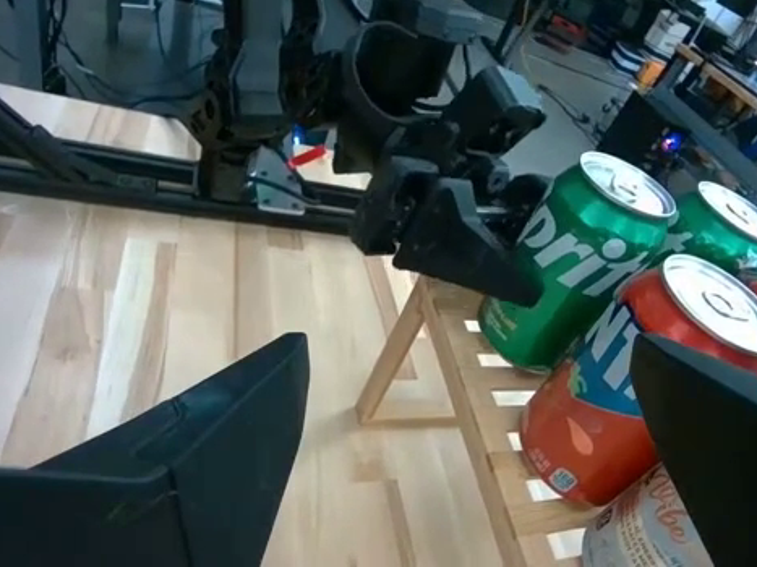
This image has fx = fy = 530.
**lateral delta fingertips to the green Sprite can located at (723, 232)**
Right: 14.9 cm.

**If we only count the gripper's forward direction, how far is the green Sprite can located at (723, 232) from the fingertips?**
18.1 cm.

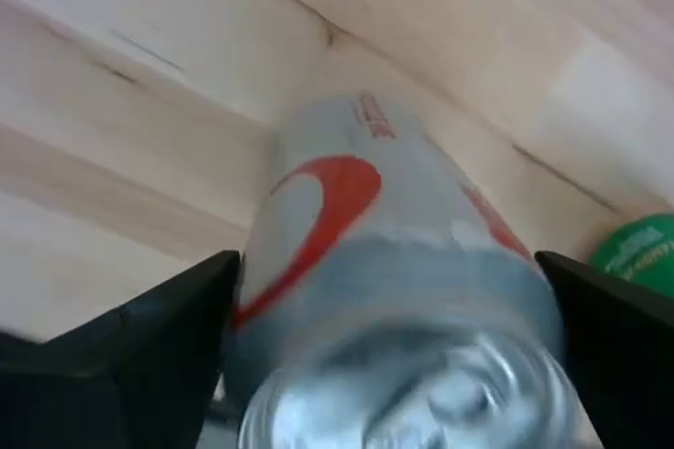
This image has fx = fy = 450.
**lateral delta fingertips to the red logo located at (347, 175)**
Left: 1.2 cm.

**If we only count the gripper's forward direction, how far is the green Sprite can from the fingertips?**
5.7 cm.

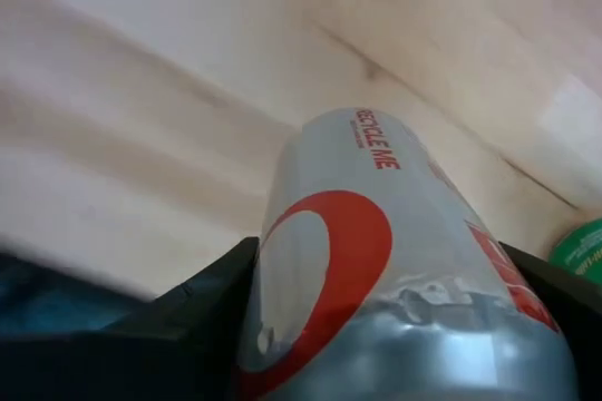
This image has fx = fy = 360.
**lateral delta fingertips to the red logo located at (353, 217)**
Left: 1.0 cm.

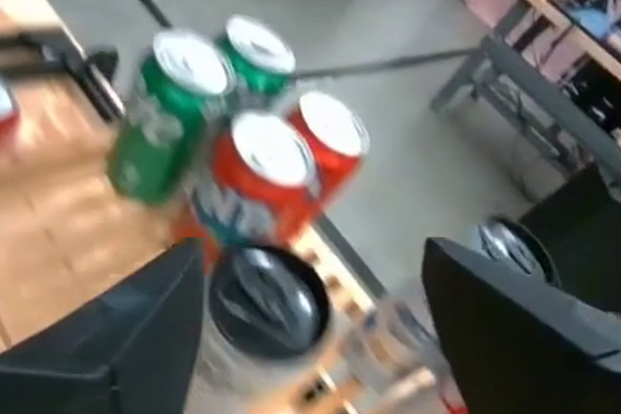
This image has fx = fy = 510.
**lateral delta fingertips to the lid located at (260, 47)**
Left: 2.5 cm.

